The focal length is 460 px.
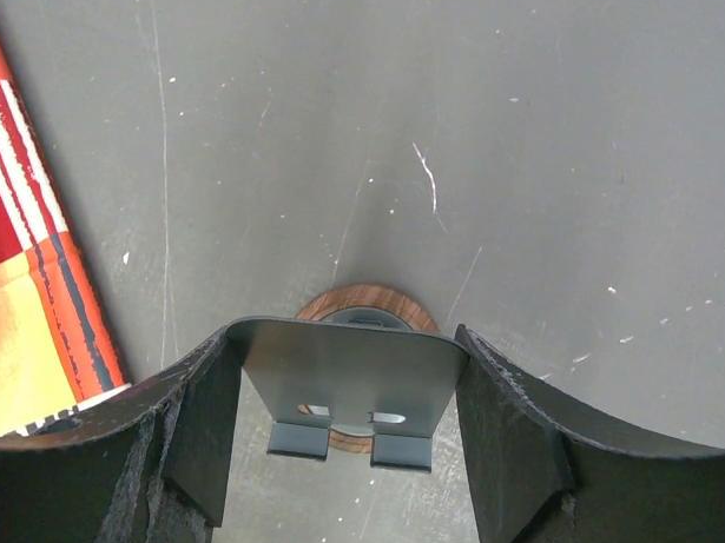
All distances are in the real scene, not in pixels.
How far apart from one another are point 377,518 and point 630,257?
0.20m

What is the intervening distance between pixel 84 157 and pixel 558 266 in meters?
0.28

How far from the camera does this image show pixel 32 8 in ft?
0.89

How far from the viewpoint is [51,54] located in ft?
0.89

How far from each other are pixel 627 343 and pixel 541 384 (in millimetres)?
192

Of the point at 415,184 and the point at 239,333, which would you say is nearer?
the point at 239,333

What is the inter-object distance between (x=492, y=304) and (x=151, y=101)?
0.23 meters

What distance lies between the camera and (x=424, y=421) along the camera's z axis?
0.558 feet

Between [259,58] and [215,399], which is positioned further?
[259,58]

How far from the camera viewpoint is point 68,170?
0.27 m

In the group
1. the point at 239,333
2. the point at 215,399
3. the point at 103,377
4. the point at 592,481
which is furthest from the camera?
the point at 103,377

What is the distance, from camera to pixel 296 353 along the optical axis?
0.446 feet

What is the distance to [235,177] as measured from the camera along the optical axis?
265 millimetres

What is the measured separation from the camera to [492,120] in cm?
26.0

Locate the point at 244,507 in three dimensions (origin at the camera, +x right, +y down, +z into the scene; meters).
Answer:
(-0.068, 0.135, 0.262)

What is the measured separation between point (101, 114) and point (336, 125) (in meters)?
0.14

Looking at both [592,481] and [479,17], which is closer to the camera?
[592,481]

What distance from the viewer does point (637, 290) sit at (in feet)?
0.84

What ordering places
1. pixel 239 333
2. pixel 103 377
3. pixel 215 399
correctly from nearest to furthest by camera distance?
pixel 215 399 < pixel 239 333 < pixel 103 377

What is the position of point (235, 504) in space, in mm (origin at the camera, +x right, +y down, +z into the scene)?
(-73, 134, 262)

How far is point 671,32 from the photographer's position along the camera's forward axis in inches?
10.15

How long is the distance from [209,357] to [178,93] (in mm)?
208

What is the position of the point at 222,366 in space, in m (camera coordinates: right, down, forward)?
(-0.033, 0.023, 0.109)
